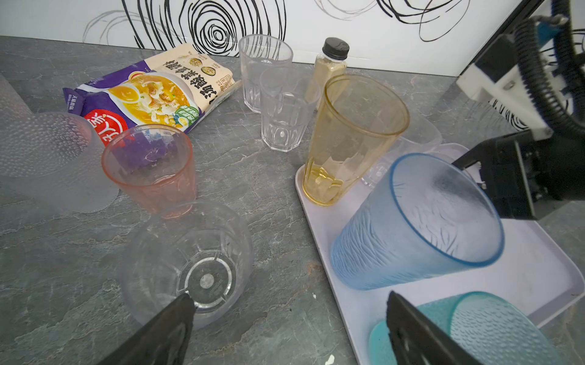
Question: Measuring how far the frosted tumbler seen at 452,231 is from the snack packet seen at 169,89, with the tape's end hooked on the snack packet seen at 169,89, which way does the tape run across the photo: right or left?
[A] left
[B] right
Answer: [B]

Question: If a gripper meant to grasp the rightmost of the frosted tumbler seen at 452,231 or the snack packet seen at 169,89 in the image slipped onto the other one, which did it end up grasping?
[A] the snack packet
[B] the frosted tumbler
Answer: [A]

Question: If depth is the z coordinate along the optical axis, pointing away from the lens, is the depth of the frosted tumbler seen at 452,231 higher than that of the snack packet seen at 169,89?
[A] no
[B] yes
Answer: [A]

